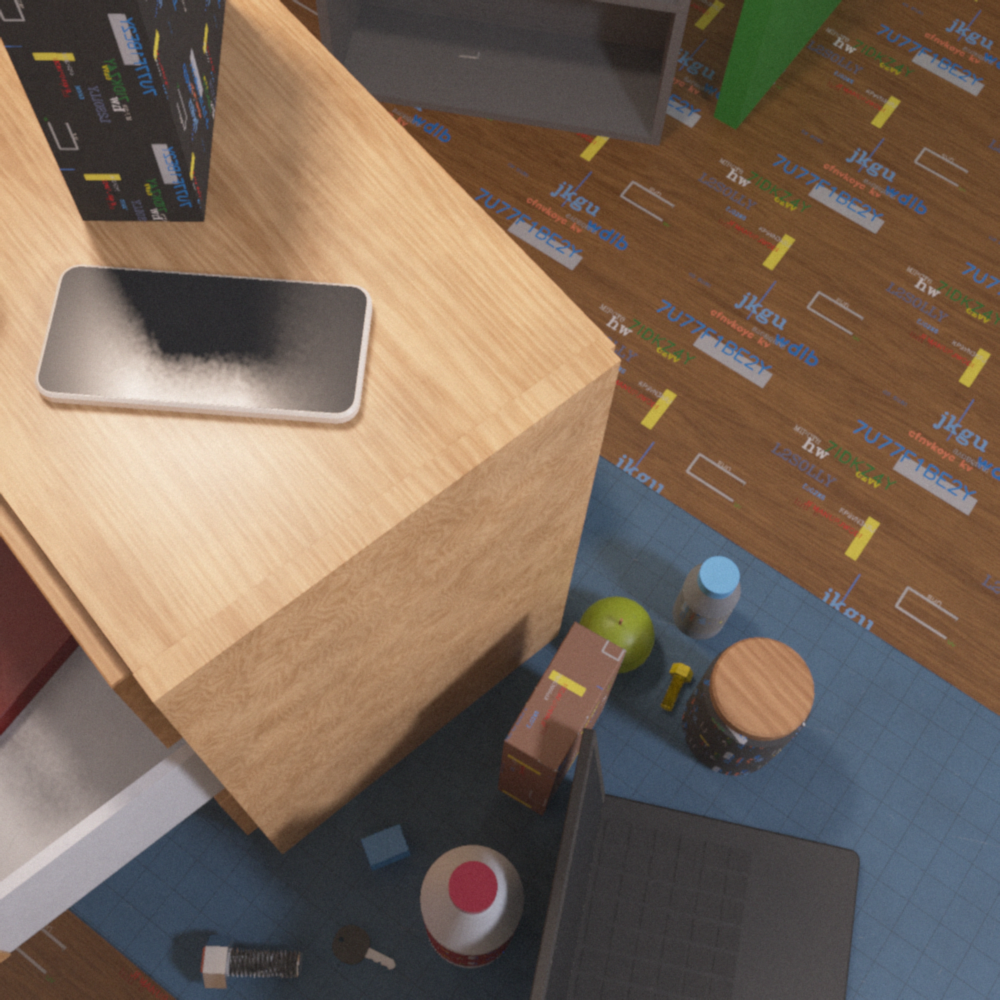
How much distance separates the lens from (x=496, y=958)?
946 mm

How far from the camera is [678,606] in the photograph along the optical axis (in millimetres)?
1036

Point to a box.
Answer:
(558, 717)

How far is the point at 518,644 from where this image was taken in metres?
0.980

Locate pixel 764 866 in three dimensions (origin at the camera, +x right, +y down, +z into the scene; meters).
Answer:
(0.199, 0.276, 0.973)

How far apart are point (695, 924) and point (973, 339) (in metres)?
1.482

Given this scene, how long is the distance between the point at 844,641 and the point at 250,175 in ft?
2.065

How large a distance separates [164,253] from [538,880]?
557 mm

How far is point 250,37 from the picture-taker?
0.718 m

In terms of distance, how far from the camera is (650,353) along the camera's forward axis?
2128mm

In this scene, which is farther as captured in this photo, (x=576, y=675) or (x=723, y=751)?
(x=723, y=751)

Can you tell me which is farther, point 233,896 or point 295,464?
point 233,896

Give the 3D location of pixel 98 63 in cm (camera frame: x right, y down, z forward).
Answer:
(-17.4, -18.9, 56.1)

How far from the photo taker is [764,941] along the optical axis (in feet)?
3.123

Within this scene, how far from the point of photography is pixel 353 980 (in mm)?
944

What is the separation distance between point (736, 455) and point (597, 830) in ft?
3.853

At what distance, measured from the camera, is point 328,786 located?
912 millimetres

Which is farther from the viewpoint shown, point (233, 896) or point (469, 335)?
point (233, 896)

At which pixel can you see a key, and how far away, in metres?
(356,947), 0.950 metres
